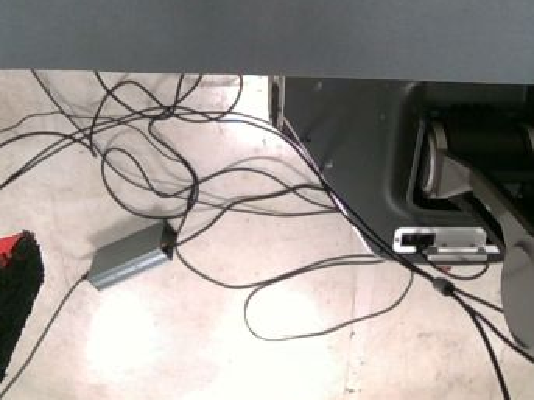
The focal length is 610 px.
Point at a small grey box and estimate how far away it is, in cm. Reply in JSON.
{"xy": [147, 248], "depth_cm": 138.9}
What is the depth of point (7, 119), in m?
1.274
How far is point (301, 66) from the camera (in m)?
0.260
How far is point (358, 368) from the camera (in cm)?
179.5
